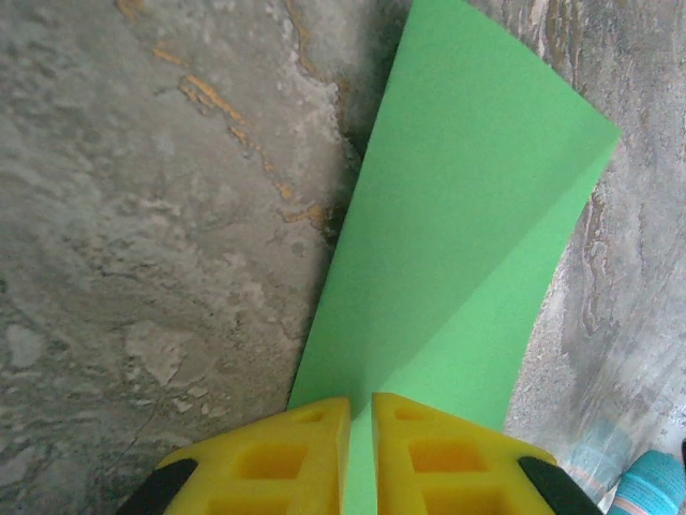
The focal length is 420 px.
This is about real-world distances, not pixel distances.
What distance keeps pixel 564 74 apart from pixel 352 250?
76mm

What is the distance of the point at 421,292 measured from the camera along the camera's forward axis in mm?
96

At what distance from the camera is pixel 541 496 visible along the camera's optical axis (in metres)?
0.053

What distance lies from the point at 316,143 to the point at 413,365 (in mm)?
62

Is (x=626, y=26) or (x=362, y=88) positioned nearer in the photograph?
(x=362, y=88)

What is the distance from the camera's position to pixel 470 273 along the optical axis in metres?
0.106

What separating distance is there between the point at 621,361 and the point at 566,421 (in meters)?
0.065

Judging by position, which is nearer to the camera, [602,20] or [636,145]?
[602,20]

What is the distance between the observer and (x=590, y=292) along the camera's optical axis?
0.564ft

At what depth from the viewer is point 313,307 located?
0.077 m

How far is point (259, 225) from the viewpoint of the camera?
0.211ft

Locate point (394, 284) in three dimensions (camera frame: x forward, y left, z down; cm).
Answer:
(8.8, -1.0, 0.6)

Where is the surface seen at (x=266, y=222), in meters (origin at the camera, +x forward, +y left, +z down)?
(0.065, 0.013, -0.005)

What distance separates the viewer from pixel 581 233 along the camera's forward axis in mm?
146

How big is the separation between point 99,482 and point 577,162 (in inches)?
5.37

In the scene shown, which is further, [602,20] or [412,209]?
[602,20]

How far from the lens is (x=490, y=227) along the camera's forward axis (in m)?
0.105

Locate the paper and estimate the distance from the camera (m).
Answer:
(461, 236), 0.098 m
